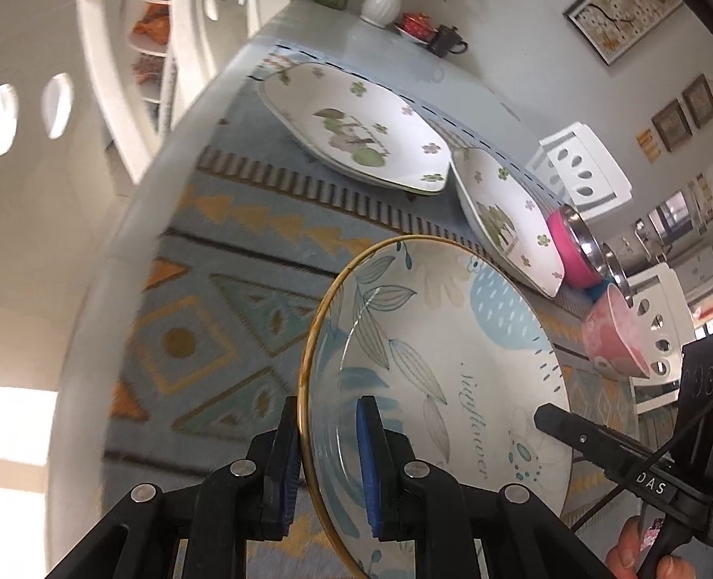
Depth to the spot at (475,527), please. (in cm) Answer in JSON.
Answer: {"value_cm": 6.2}
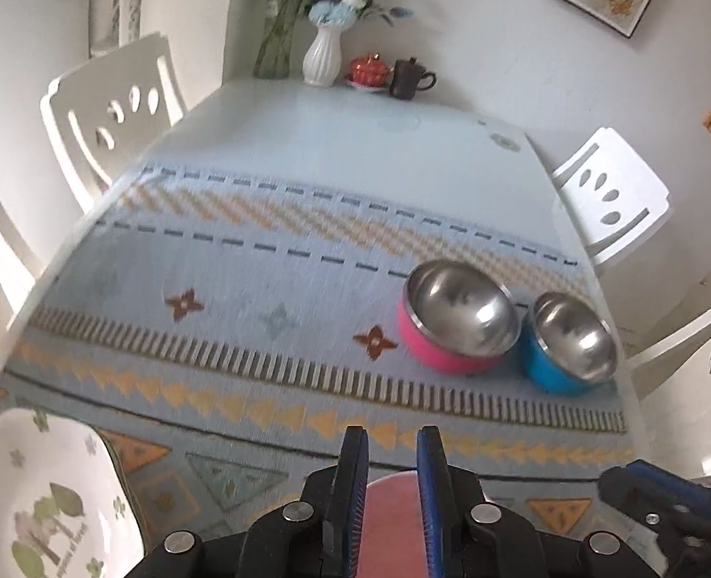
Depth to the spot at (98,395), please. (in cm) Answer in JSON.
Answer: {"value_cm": 28.7}
